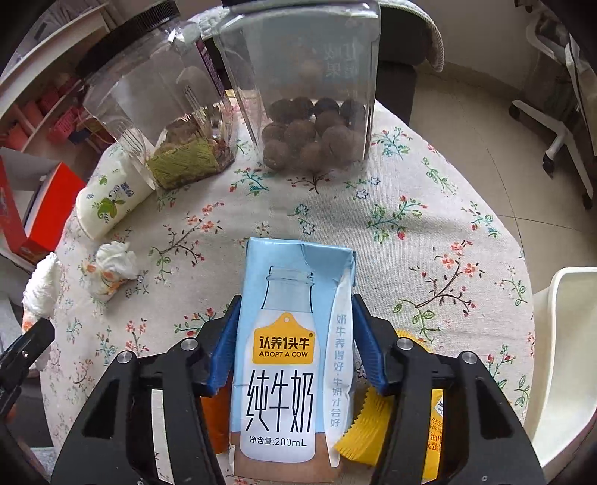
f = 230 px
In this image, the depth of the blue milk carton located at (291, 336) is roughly 9 cm.
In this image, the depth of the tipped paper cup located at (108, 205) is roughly 16 cm.
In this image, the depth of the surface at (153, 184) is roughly 19 cm.
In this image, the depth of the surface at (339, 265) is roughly 11 cm.
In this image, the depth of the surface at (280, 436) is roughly 6 cm.
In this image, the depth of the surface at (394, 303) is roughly 13 cm.
